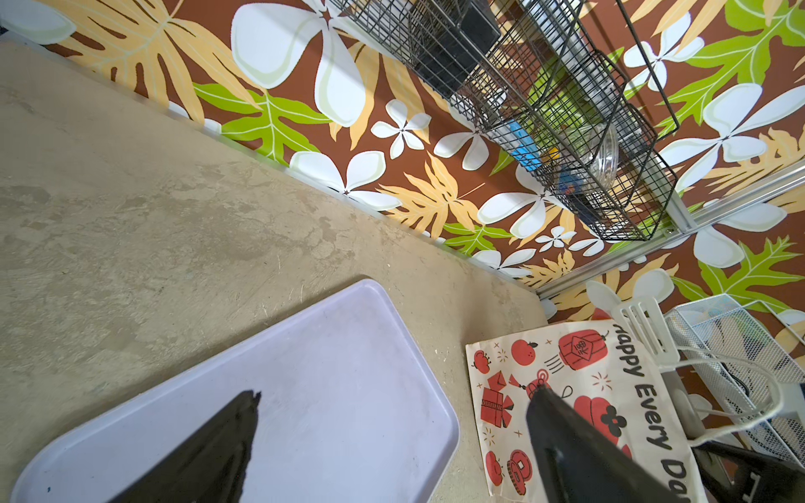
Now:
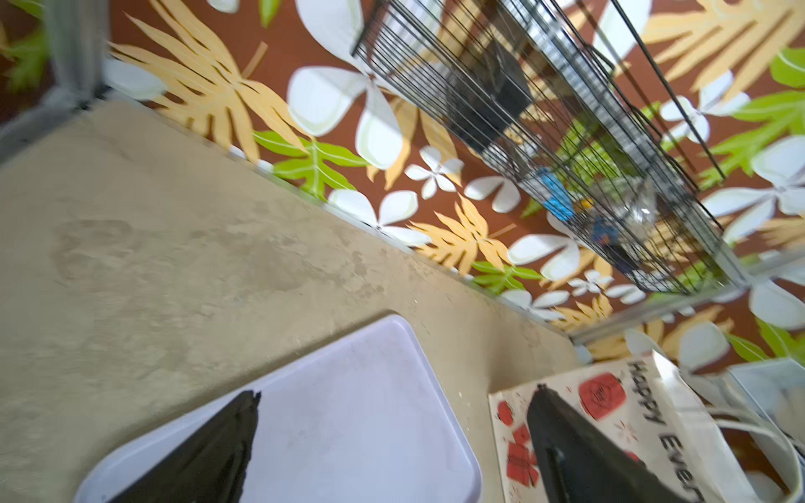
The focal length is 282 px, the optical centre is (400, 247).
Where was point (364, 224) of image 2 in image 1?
[331, 189]
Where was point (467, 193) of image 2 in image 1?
[436, 151]
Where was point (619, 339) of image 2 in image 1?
[581, 291]
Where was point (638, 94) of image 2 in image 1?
[602, 37]
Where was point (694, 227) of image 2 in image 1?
[651, 177]
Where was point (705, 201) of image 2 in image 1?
[661, 151]
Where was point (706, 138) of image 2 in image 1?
[664, 86]
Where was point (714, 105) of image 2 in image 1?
[672, 50]
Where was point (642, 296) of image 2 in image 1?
[601, 248]
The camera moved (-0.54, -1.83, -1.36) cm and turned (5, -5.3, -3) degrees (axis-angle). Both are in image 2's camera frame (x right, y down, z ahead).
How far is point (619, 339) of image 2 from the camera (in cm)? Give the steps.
In image 1: (581, 291)
Lens distortion: small
Corrected for the turn = (581, 291) rotated by (-5, 5.3, 3) degrees = (621, 332)
Parallax in y = 332 − 339 = -7 px, too small to triangulate
Estimated depth ≈ 80.1 cm
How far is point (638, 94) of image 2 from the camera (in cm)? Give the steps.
In image 1: (602, 37)
Lens distortion: small, but non-square pixels can throw off triangulation
Estimated depth ≈ 38.3 cm
